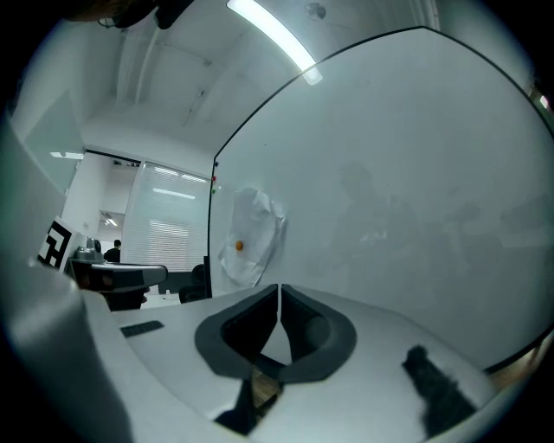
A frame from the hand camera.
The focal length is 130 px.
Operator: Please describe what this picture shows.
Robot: The picture shows a wide-angle view past a dark two-fingered gripper towards a large whiteboard with a crumpled white sheet on it, in a room with a bright ceiling light and a person in the background.
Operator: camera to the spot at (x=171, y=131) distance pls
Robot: approximately 154.9 centimetres
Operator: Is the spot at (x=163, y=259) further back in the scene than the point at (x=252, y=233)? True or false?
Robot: true
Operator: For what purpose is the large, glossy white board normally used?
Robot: It is normally used for writing and drawing with erasable markers.
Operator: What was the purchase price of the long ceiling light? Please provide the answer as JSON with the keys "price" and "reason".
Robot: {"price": null, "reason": "The purchase price cannot be determined from the photo."}
